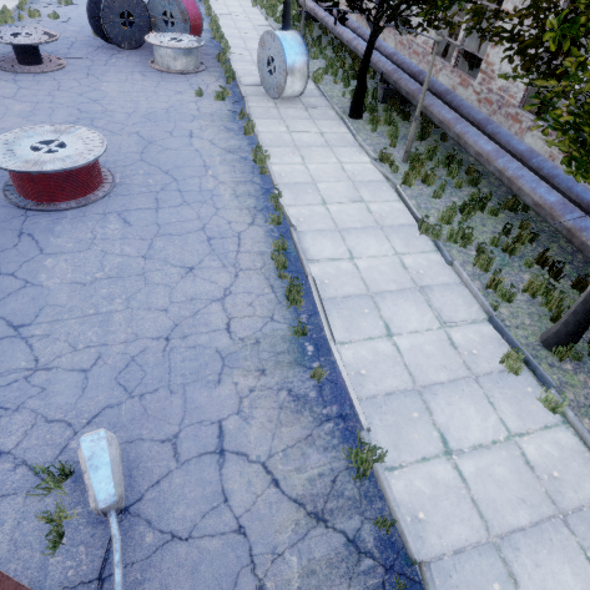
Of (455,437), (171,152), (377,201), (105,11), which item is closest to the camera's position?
(455,437)

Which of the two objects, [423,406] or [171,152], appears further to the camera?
[171,152]

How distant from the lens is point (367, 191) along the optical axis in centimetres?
986

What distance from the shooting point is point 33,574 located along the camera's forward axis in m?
4.19

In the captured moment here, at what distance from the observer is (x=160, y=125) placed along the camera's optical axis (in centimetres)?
1147

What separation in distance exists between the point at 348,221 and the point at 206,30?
54.4 ft

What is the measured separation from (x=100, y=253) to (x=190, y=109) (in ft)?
23.4

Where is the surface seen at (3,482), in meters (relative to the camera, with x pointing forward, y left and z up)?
(4.78, 3.16, -2.02)

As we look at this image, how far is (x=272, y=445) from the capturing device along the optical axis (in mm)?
5204

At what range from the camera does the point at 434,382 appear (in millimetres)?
6006

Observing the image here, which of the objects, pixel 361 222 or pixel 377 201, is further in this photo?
pixel 377 201

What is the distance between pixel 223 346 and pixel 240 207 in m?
3.80

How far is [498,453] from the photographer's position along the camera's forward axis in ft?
17.3

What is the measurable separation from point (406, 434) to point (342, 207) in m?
5.52

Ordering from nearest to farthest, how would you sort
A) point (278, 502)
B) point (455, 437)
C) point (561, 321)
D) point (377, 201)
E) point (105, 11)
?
point (278, 502), point (455, 437), point (561, 321), point (377, 201), point (105, 11)

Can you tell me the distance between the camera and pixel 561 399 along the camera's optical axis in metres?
5.75

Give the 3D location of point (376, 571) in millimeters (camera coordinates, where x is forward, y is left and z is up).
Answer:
(4323, -874, -2897)

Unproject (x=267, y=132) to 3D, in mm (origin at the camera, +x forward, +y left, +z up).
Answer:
(11791, 784, 4885)

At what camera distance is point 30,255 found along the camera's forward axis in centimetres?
734

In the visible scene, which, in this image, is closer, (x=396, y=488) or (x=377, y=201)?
(x=396, y=488)

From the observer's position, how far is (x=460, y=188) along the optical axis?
34.1 ft

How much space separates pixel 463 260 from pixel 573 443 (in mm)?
3962

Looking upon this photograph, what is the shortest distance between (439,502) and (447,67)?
16.7 m
